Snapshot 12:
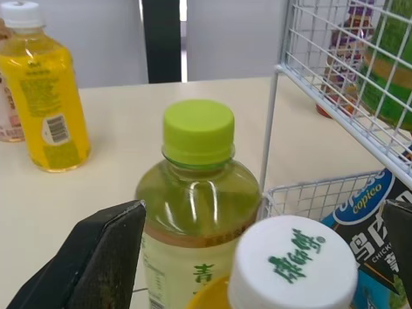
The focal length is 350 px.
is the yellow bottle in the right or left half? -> left
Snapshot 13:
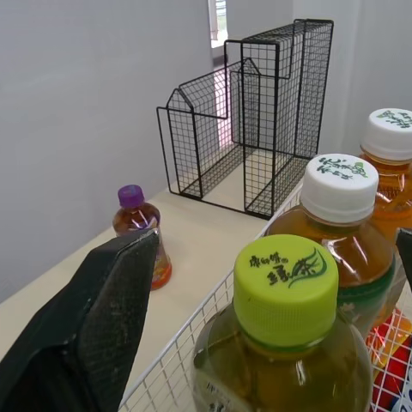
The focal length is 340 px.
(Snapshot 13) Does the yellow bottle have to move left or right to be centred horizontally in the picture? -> left
